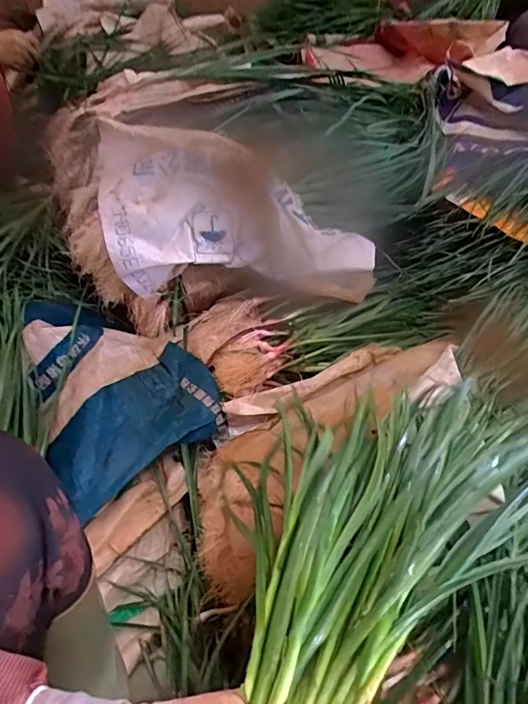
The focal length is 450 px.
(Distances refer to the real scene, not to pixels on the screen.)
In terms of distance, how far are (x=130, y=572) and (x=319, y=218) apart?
0.614m

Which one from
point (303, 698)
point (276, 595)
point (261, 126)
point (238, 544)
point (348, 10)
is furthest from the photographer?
point (348, 10)

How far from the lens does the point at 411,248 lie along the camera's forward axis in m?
0.828

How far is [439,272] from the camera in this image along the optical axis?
78.4cm

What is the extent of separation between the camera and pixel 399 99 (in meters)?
0.918

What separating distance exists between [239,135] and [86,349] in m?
0.447

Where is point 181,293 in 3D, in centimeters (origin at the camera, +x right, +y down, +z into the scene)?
(-16.1, -11.4, 88.7)

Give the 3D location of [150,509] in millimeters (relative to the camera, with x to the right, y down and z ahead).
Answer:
(-160, 221, 636)

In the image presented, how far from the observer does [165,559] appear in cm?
62.8

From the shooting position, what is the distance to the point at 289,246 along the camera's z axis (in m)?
0.726

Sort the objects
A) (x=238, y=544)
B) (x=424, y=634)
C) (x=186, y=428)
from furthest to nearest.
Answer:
(x=186, y=428) → (x=238, y=544) → (x=424, y=634)

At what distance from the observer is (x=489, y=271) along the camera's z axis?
73.8 cm

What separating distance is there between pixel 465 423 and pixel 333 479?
21.8cm

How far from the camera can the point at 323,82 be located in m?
0.846

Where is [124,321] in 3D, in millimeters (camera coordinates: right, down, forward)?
(-288, -63, 936)

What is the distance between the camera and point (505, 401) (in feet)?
1.774

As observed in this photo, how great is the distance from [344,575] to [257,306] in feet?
1.871

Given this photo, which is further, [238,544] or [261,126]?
[261,126]

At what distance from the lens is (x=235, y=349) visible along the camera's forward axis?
0.749m

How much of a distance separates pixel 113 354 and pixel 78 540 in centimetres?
43.4

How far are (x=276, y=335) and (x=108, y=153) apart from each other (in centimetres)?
39.9

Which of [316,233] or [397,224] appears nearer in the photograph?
[316,233]
